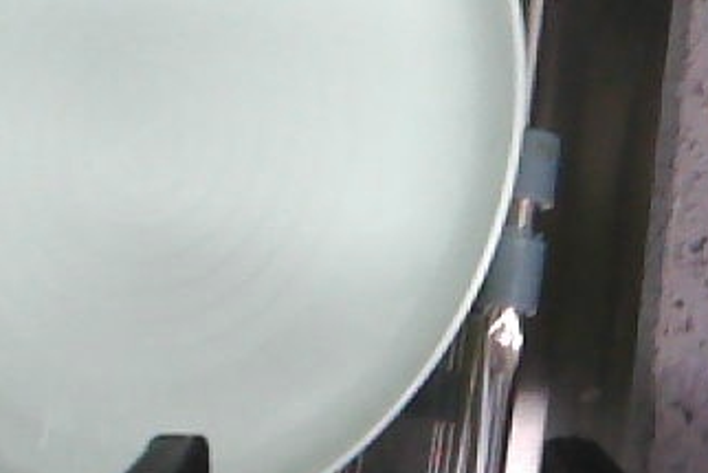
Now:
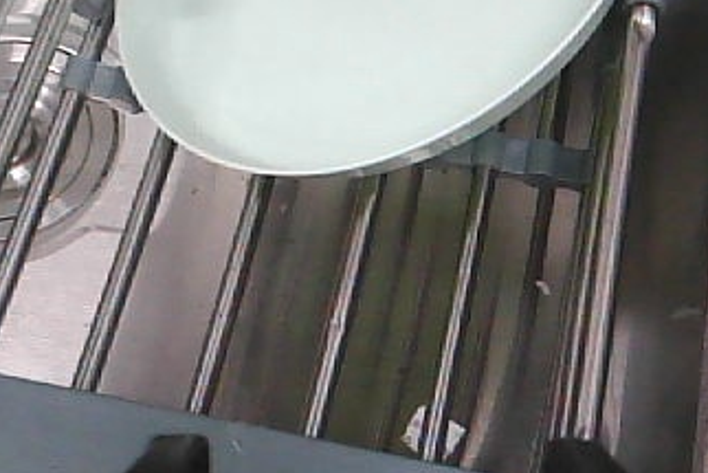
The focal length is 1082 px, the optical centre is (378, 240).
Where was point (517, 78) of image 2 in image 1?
[336, 376]
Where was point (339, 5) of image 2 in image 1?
[96, 190]
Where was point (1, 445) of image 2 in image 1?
out of view
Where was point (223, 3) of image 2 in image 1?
out of view
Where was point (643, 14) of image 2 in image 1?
[506, 306]
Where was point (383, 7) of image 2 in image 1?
[156, 203]
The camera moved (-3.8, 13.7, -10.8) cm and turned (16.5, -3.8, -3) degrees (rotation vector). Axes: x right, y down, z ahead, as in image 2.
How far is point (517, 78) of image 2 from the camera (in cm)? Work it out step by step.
In image 1: (336, 376)
Lens distortion: small
Without the rotation = (336, 376) rotated by (-16.5, 3.8, 3) degrees = (391, 713)
Disparity in y = 713 − 78 = 635 px
Pixels from centre = 713 − 240 = 473 px
Depth = (focal length × move down − pixels from centre × move ahead) / disparity = (1082 × 13.7 − 473 × (-10.8)) / 635 = (14823.4 − (-5108.4)) / 635 = 19931.8 / 635 = 31.4 cm
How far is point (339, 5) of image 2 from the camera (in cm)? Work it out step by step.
In image 1: (96, 190)
Lens distortion: small
Without the rotation = (96, 190) rotated by (-16.5, 3.8, 3) degrees = (160, 492)
Disparity in y = 492 − 5 = 487 px
Pixels from centre = 492 − 240 = 252 px
Depth = (focal length × move down − pixels from centre × move ahead) / disparity = (1082 × 13.7 − 252 × (-10.8)) / 487 = (14823.4 − (-2721.6)) / 487 = 17545 / 487 = 36.0 cm
